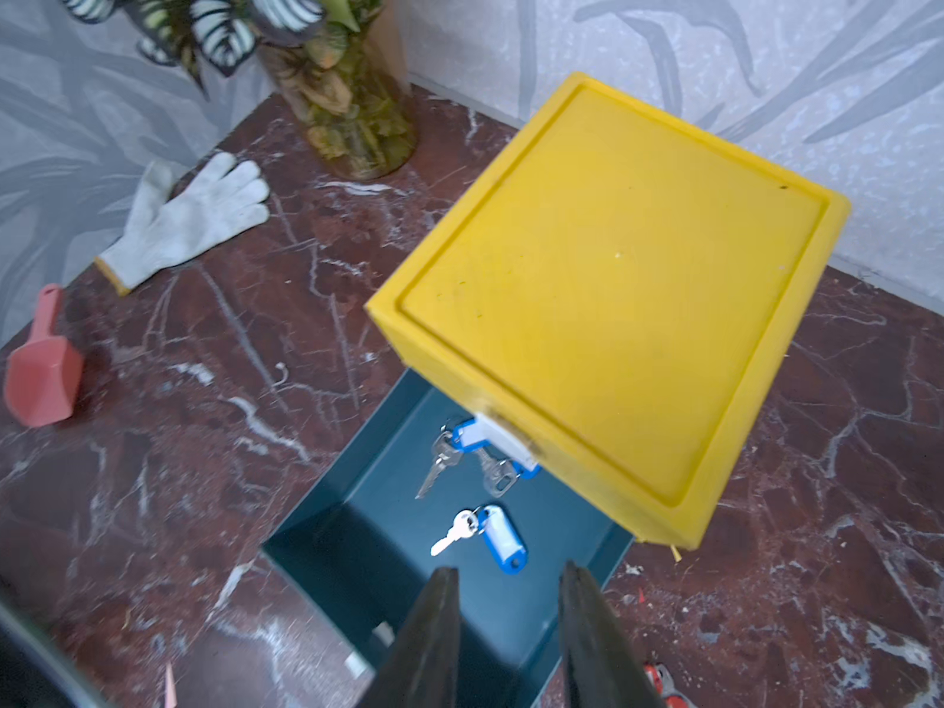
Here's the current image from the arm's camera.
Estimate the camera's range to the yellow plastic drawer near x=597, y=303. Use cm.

20.6 centimeters

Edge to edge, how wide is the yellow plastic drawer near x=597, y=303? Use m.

0.185 meters

